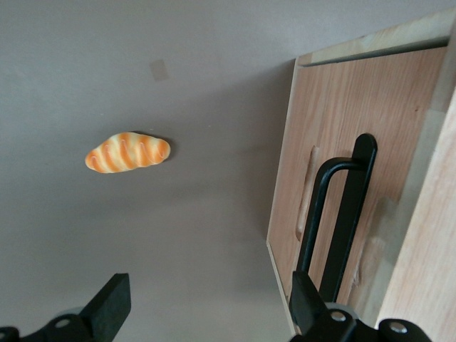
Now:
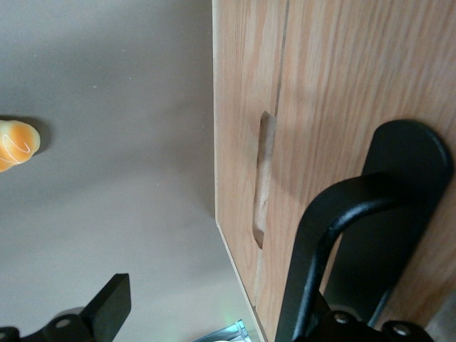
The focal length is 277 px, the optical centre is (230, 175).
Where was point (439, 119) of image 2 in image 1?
[374, 131]
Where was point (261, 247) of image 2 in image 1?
[299, 240]
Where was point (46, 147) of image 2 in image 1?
[171, 157]
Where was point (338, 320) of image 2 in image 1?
on the gripper
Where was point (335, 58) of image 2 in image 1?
[346, 113]
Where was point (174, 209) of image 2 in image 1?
[238, 222]
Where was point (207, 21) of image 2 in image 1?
[286, 96]
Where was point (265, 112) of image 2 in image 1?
[313, 146]
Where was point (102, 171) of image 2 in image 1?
[198, 181]
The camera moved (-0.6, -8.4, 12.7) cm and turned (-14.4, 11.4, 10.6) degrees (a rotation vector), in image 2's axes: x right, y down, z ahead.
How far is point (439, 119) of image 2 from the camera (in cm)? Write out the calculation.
In image 1: (374, 131)
Lens distortion: small
Corrected for the turn = (374, 131) rotated by (14.4, -11.4, -10.6) degrees = (302, 40)
Shift in x = 302 - 439 = -137 px
Pixels from centre = 302 - 230 = 72 px
Depth = (focal length * move right - pixels from centre * move ahead) / shift = (277 * (-0.6) - 72 * 12.7) / (-137) = (-166.2 - 914.4) / (-137) = -1080.6 / (-137) = 7.9 cm
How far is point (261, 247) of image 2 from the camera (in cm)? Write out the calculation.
In image 1: (299, 240)
Lens distortion: small
Corrected for the turn = (299, 240) rotated by (14.4, -11.4, -10.6) degrees = (246, 160)
Shift in y = 160 - 247 = -87 px
Pixels from centre = 160 - 175 = -15 px
Depth = (focal length * move down - pixels from centre * move ahead) / shift = (277 * (-8.4) - (-15) * 12.7) / (-87) = (-2326.8 - (-190.5)) / (-87) = -2136.3 / (-87) = 24.6 cm
